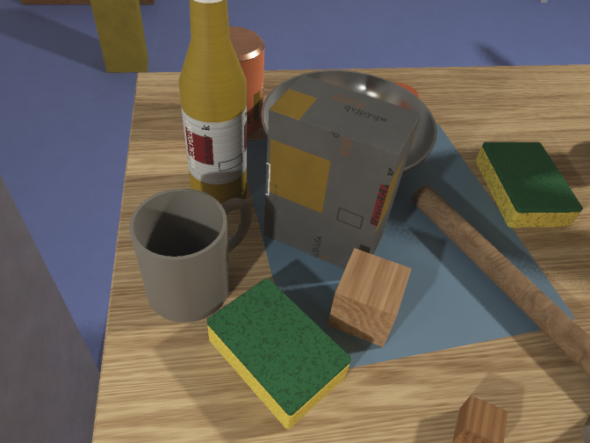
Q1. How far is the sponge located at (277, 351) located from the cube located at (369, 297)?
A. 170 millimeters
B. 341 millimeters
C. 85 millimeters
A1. C

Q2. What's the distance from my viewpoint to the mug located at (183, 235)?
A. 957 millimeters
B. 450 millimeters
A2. B

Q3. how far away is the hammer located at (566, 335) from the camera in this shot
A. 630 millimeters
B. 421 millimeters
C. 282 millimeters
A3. B

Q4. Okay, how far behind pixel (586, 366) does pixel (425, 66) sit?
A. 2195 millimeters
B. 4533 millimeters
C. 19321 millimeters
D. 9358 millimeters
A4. A

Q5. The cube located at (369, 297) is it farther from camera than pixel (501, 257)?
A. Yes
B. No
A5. B

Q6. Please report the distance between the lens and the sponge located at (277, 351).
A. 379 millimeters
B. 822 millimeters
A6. A

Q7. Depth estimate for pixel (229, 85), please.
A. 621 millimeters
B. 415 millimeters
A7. B

